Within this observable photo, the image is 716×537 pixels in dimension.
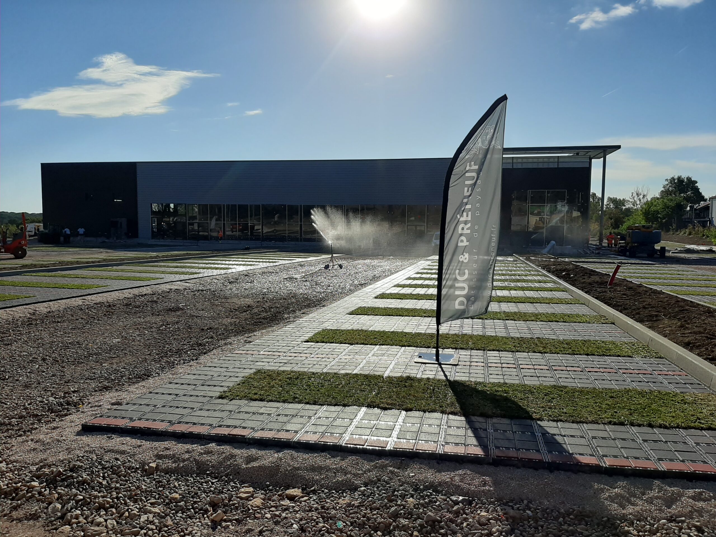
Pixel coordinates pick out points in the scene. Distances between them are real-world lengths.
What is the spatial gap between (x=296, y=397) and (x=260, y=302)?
7.59 m

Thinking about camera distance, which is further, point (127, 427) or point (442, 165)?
point (442, 165)

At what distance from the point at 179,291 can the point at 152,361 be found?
25.4ft

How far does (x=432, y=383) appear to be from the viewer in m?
6.12

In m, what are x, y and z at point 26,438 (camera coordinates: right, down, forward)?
(-3.01, 1.54, 4.68)

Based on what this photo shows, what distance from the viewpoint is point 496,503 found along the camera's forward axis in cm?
356

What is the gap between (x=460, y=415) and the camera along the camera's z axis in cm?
508

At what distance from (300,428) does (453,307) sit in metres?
3.14

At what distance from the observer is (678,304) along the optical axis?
11.5m

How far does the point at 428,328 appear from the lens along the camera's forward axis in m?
9.48

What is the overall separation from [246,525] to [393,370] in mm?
3567

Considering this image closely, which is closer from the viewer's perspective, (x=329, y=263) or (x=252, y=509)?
(x=252, y=509)

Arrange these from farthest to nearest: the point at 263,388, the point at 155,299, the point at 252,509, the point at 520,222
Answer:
the point at 520,222 > the point at 155,299 > the point at 263,388 > the point at 252,509

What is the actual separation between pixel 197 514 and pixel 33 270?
1900cm

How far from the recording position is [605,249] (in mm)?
38219

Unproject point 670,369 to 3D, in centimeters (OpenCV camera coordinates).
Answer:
(407, 132, 671)

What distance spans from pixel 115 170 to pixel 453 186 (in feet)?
166

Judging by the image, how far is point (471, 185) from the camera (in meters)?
6.66

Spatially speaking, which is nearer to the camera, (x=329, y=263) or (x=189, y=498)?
(x=189, y=498)

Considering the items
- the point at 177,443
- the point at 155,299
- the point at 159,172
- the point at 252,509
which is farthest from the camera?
the point at 159,172

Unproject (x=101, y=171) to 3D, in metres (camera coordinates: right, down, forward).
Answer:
(-25.06, -9.45, 50.44)

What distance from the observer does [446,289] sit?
703 centimetres

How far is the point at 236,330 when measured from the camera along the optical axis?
31.3 ft
